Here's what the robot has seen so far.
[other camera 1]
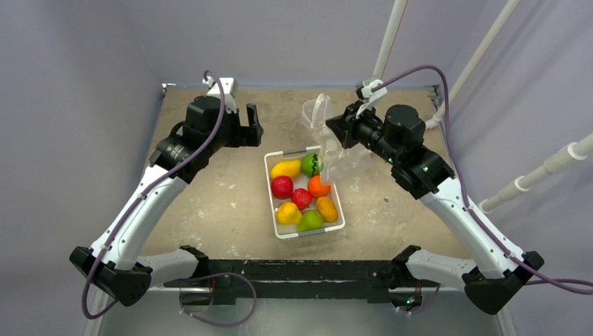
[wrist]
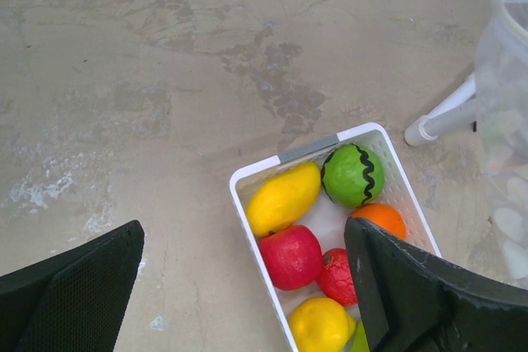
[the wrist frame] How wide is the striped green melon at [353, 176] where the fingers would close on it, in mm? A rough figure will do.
~78 mm

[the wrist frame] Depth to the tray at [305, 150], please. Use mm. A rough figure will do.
~392 mm

